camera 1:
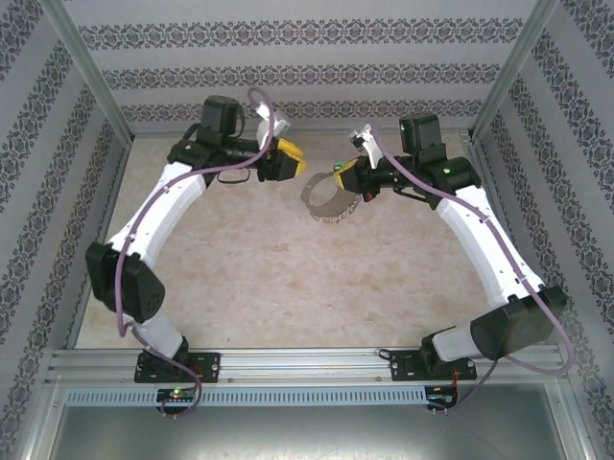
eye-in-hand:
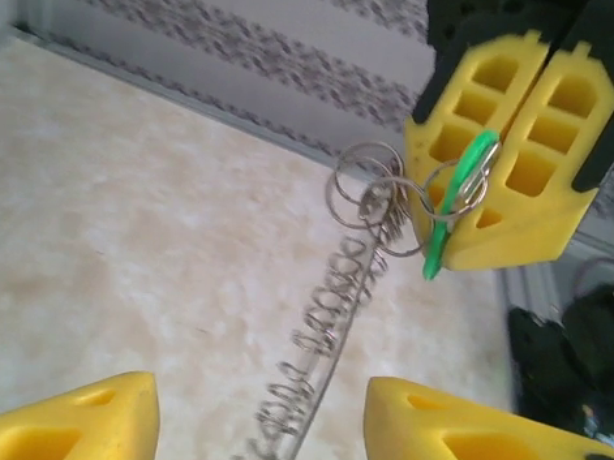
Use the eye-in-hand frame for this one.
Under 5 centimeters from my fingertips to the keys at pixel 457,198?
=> No
